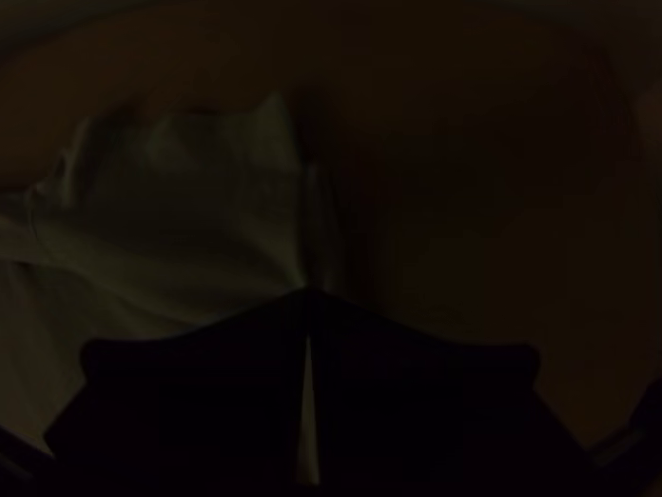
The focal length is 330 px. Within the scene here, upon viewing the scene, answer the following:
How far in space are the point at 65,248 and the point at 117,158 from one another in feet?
0.206

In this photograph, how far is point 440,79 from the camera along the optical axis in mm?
199

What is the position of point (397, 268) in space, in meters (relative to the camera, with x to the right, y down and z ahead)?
(0.038, 0.012, 0.187)

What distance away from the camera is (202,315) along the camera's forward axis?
149 mm

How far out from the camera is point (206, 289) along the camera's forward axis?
149 mm

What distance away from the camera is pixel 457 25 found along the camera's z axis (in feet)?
0.672

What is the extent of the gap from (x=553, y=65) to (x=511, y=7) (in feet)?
0.246

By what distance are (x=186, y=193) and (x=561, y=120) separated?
279mm

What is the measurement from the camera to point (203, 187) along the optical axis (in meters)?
0.157

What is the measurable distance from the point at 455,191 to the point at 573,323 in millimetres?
140

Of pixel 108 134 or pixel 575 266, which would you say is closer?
pixel 108 134

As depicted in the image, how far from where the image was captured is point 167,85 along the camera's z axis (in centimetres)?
18.9

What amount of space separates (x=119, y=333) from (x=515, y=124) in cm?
29.1

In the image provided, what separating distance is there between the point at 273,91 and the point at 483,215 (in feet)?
0.515

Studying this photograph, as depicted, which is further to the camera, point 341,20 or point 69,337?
point 341,20

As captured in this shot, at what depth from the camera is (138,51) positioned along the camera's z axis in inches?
7.51

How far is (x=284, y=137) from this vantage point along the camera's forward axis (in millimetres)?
165

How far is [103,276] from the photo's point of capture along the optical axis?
0.146 meters

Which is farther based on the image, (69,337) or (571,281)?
(571,281)

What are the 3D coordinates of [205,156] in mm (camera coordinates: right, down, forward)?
(-66, -48, 159)

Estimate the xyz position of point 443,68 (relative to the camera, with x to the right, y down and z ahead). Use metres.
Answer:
(0.084, -0.127, 0.200)
